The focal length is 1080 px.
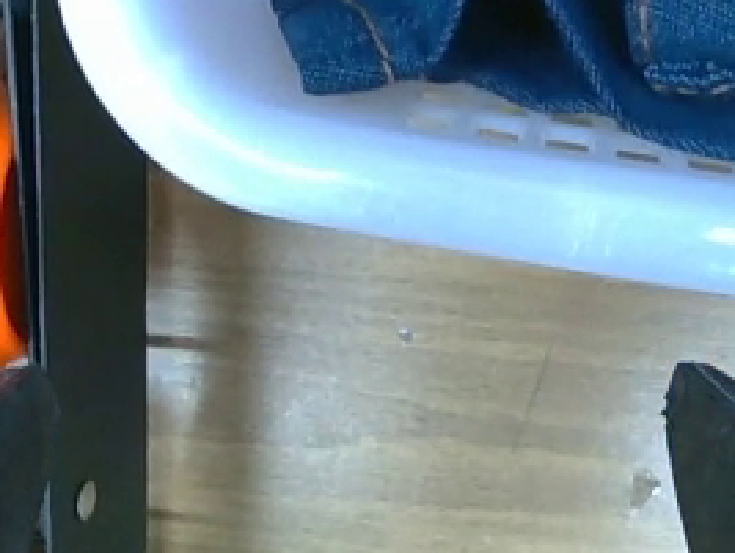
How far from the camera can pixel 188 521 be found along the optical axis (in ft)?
0.925

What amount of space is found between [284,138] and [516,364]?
123 mm

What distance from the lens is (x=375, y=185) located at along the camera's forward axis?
14.7cm

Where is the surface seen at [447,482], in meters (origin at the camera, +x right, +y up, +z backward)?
(0.020, -0.050, -0.265)

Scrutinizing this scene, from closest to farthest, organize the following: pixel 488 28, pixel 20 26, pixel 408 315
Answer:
pixel 488 28
pixel 20 26
pixel 408 315

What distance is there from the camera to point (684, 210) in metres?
0.140

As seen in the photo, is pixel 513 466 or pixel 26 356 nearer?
pixel 26 356

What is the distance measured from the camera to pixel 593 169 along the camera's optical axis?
145mm

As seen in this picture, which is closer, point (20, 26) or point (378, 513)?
point (20, 26)

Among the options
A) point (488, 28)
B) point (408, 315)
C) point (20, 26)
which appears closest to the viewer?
point (488, 28)

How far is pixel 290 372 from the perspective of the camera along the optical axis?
0.268 meters

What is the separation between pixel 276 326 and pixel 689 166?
0.136 m

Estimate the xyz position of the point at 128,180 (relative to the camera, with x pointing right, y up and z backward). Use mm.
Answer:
(-50, 20, -229)

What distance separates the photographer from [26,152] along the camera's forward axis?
196mm

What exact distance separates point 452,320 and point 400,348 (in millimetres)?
15

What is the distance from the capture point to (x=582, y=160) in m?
0.146

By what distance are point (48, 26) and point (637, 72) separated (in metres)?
0.104

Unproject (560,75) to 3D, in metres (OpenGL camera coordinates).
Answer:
(0.030, 0.031, -0.165)

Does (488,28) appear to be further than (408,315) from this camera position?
No

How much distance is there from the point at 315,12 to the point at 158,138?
3.2 cm

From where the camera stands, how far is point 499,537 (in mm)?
265

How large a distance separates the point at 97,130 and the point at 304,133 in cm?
7.9

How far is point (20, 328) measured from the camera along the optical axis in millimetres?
204
